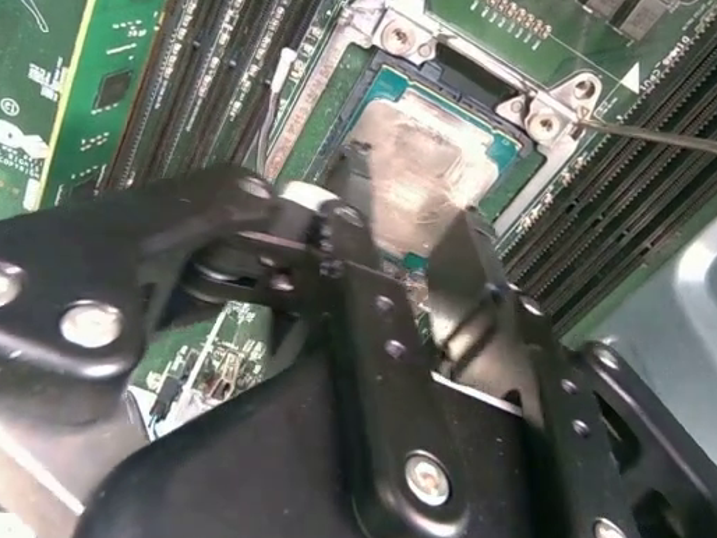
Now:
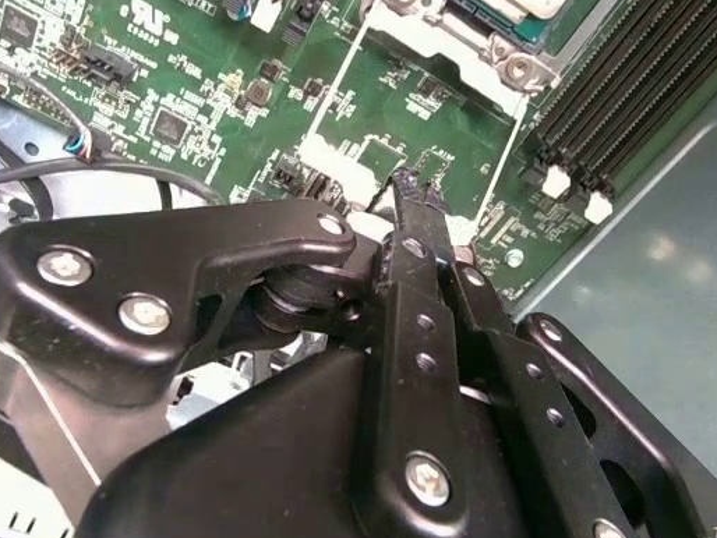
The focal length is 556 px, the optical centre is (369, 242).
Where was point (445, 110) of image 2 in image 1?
hidden
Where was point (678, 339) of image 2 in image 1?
out of view
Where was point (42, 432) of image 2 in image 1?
on the gripper
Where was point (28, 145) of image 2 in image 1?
out of view
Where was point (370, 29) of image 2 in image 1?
hidden
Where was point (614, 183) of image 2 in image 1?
hidden
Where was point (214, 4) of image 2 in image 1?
hidden
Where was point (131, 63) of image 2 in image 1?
hidden
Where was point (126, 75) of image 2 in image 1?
hidden
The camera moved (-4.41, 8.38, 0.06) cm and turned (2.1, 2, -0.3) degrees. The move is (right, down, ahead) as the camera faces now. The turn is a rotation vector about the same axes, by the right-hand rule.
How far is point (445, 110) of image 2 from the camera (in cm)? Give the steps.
In image 1: hidden, so can't triangulate
Estimated depth: about 20.1 cm
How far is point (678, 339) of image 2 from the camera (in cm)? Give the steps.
In image 1: out of view, so can't triangulate
Estimated depth: about 16.5 cm
